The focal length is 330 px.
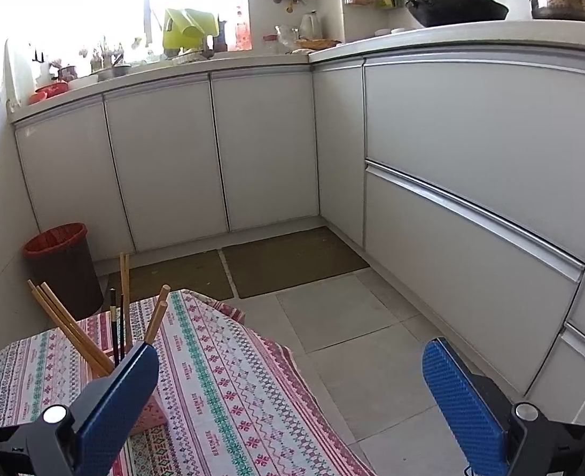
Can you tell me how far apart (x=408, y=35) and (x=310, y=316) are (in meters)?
0.818

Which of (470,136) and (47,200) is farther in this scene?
(47,200)

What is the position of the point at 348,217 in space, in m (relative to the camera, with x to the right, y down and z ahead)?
(0.205, -0.074, 1.196)

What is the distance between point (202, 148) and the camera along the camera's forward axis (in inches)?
46.53

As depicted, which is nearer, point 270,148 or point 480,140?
point 480,140

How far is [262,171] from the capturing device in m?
1.298

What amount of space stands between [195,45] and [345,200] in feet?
3.420

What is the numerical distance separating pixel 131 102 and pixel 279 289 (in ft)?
2.828

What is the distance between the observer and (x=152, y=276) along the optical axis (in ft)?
4.006

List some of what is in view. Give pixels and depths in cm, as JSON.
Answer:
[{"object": "holder", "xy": [150, 416], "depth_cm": 35.8}]

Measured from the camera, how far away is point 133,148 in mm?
1088

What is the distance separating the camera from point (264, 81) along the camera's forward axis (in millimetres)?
1154

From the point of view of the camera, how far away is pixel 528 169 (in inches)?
17.86

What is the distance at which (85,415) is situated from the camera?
64 mm

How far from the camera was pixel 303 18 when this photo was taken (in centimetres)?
148.4

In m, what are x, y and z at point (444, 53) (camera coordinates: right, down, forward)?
(0.319, -0.391, 0.562)

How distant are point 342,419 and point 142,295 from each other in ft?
2.731

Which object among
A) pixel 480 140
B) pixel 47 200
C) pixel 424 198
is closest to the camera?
pixel 480 140
